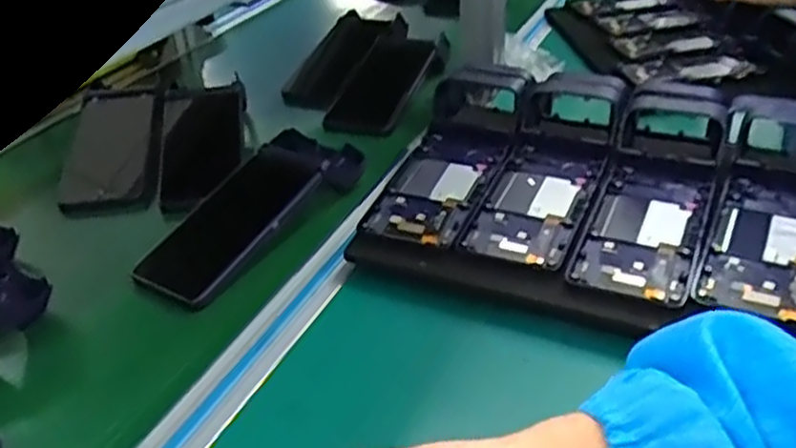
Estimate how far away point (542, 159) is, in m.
0.60
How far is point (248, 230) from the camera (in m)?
0.60
